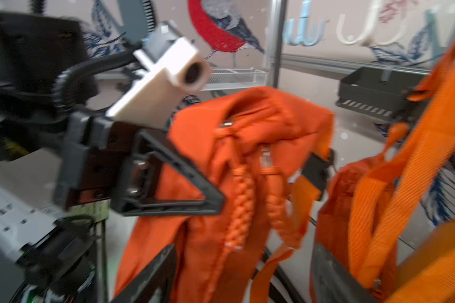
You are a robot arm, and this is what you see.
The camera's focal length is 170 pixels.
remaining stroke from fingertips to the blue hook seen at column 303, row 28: 326 mm
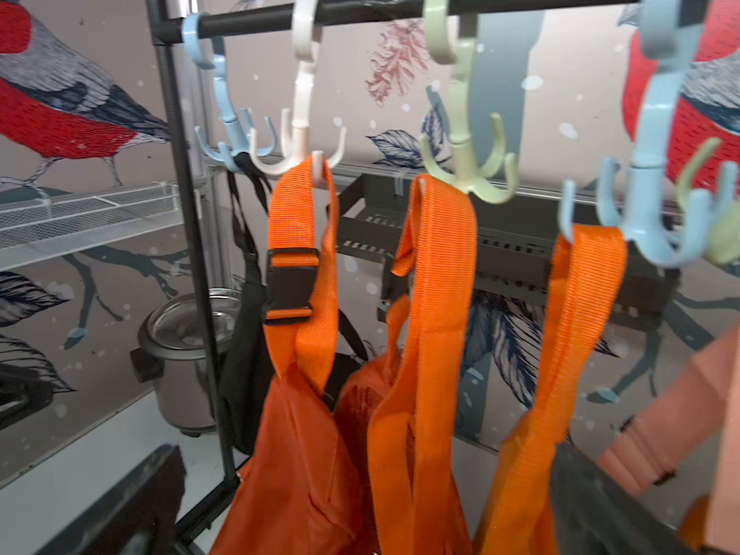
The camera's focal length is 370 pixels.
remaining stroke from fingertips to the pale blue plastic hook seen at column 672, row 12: 119 mm
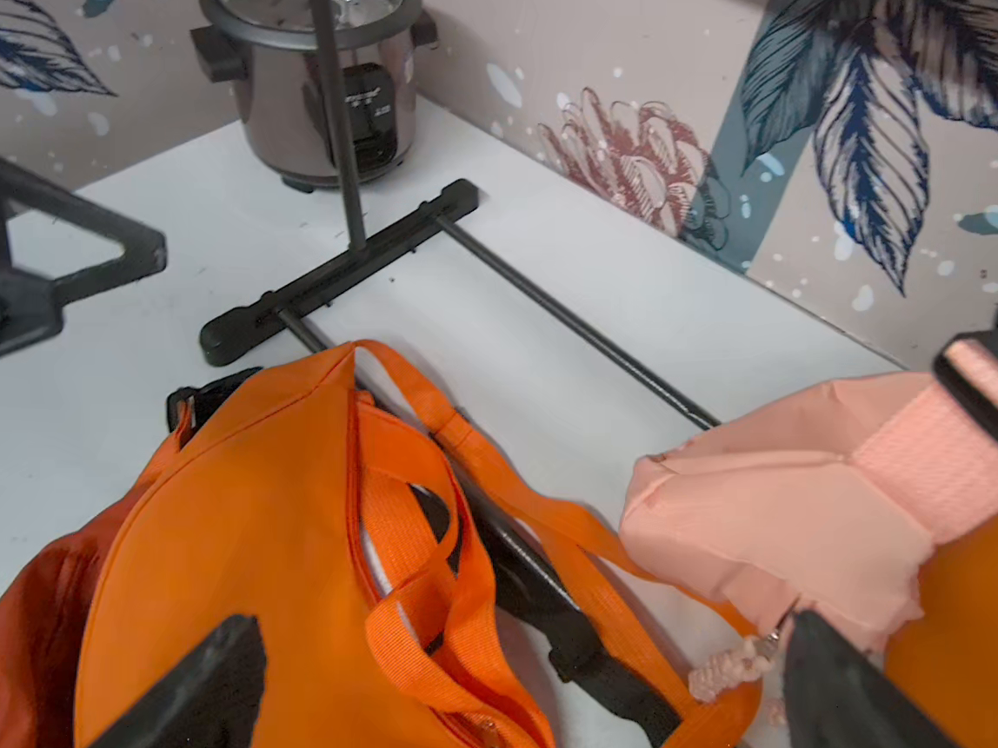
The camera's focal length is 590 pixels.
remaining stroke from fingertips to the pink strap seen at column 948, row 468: 113 mm
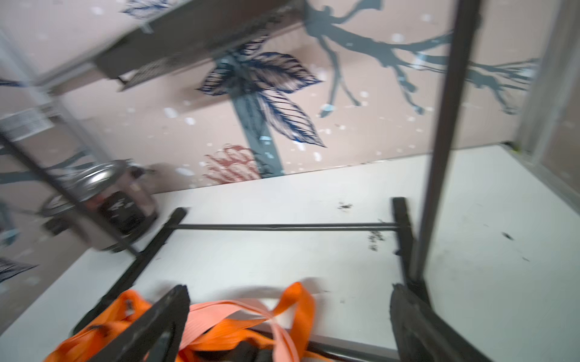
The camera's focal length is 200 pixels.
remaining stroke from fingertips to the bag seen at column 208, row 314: 121 mm
